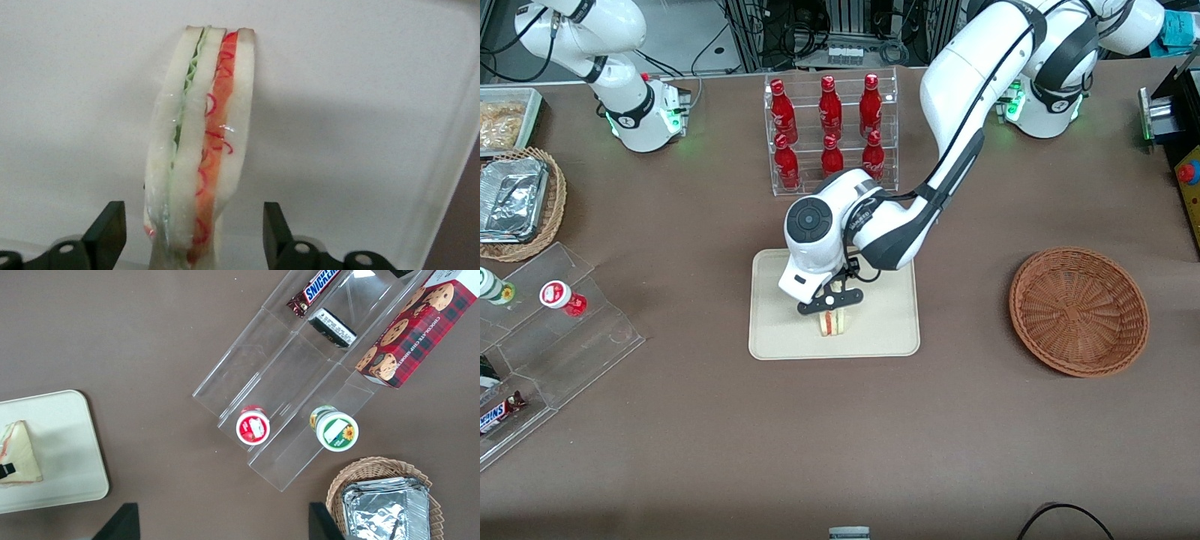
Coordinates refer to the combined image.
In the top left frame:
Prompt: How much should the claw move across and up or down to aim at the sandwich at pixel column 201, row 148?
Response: right 0.4 cm, then up 3.8 cm

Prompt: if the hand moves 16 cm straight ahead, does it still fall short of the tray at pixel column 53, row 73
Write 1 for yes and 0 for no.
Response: 0

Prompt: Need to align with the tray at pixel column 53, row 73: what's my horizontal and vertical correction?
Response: left 10.4 cm, then up 6.8 cm

